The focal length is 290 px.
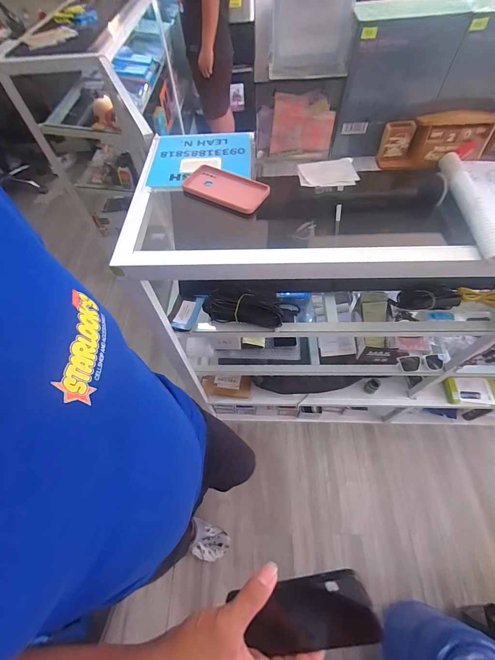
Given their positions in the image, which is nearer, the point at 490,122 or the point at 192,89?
the point at 490,122

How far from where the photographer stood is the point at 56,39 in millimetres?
1058

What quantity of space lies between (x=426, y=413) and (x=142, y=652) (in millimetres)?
1356

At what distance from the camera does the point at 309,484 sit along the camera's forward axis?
124.1 centimetres

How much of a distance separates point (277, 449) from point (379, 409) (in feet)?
1.61

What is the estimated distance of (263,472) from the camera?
1.27 m

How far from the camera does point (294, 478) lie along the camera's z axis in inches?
49.52

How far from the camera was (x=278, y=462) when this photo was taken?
1.29m

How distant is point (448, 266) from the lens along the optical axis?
1.472 feet

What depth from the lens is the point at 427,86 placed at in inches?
24.39

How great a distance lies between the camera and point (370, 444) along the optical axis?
1293 mm

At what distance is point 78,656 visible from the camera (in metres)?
0.27

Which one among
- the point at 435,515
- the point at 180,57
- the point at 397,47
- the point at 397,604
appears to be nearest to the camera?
the point at 397,47

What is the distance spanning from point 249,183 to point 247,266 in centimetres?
20.2

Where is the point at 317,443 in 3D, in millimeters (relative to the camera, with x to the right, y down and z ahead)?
(318, 519, 1301)

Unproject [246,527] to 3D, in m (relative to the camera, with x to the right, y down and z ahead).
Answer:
(-0.006, 0.795, 1.143)

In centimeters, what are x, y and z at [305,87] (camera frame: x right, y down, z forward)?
(10.0, -41.5, 49.8)

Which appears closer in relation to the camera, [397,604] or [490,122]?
[490,122]

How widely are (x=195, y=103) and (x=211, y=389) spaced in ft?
7.02

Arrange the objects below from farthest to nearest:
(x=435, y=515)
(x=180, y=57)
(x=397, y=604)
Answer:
(x=180, y=57), (x=435, y=515), (x=397, y=604)

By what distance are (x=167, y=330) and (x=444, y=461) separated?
1.30 m

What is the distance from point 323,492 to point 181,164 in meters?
1.30

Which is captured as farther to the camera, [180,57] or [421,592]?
[180,57]
